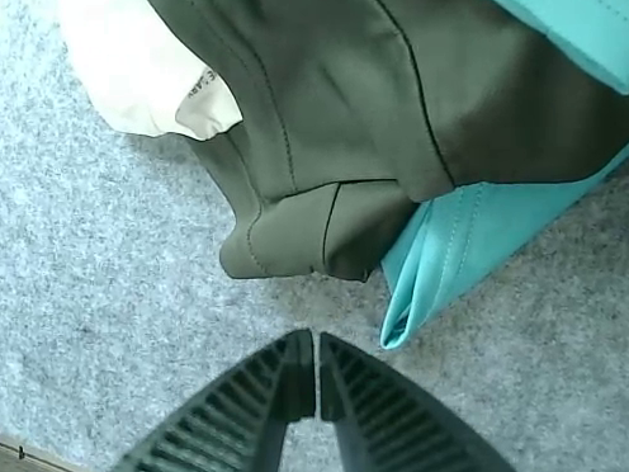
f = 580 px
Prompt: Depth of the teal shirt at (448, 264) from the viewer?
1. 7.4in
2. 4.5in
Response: 1. 7.4in

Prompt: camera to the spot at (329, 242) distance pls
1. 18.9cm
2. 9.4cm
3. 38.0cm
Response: 1. 18.9cm

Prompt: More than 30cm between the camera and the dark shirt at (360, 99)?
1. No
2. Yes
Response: 1. No

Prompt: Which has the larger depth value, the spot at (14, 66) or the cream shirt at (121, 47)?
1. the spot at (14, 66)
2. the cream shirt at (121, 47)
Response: 1. the spot at (14, 66)

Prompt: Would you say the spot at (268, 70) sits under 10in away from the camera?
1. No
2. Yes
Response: 2. Yes

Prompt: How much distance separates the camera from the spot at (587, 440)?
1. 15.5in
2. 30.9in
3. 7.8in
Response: 3. 7.8in

